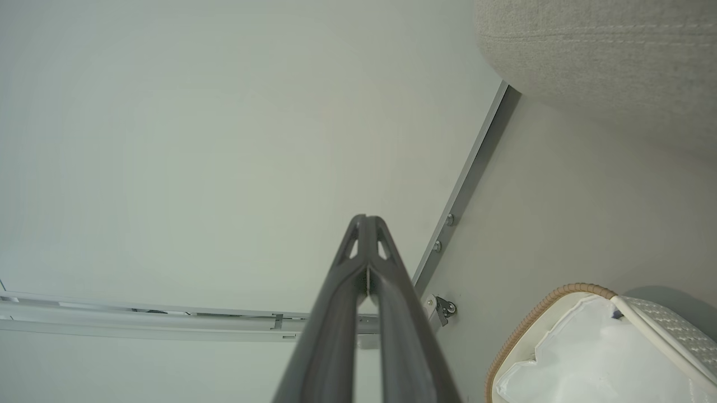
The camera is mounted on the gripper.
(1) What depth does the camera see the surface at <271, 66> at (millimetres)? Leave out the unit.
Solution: 530
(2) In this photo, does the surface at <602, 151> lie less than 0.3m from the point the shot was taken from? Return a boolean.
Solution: false
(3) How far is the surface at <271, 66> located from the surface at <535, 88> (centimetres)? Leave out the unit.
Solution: 45.5
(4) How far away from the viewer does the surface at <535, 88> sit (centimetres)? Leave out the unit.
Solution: 28.2
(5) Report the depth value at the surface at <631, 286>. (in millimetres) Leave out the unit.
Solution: 386
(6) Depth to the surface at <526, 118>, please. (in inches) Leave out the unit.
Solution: 24.7
